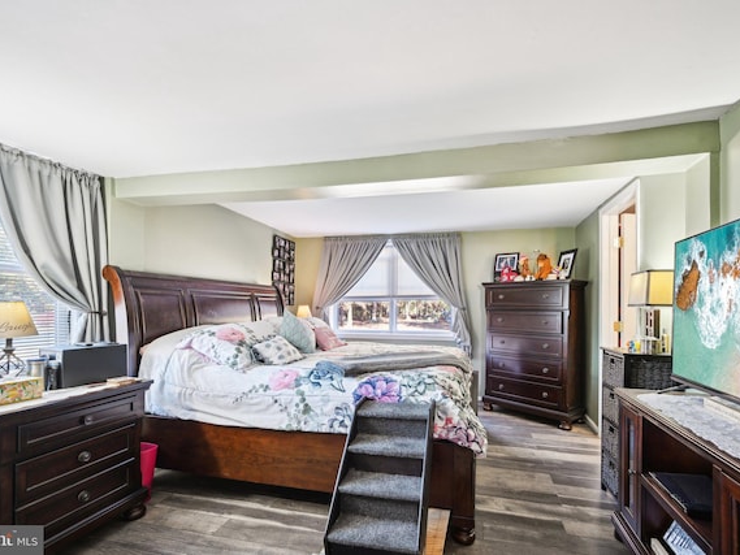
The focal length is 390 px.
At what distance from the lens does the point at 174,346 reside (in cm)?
290

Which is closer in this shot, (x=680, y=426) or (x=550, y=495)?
(x=680, y=426)

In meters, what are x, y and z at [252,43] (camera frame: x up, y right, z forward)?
(0.87, -0.44, 1.46)

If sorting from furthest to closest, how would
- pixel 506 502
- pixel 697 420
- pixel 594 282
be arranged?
pixel 594 282
pixel 506 502
pixel 697 420

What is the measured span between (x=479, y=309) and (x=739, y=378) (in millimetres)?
3810

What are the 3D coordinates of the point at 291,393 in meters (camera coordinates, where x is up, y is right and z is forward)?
(-0.74, -0.50, 2.52)

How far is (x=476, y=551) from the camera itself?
2047mm

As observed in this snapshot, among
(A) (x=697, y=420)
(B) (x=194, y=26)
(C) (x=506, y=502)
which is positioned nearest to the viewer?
(B) (x=194, y=26)

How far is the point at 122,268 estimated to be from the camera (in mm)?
3064

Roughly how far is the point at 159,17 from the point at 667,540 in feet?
9.40

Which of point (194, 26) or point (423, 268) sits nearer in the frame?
point (194, 26)

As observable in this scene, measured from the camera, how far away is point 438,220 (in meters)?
4.62

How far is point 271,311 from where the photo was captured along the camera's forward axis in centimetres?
468

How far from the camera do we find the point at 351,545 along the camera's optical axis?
187 centimetres

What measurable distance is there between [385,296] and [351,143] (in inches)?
137

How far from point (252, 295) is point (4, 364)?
222 cm

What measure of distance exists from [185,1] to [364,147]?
4.50 feet

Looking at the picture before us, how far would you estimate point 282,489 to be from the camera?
9.01ft

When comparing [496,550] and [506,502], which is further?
[506,502]

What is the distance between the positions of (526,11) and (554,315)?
3.60 metres

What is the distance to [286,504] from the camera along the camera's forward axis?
2.52 m

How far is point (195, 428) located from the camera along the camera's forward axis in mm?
2697

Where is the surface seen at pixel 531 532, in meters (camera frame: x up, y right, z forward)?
(-1.44, 0.91, 2.21)
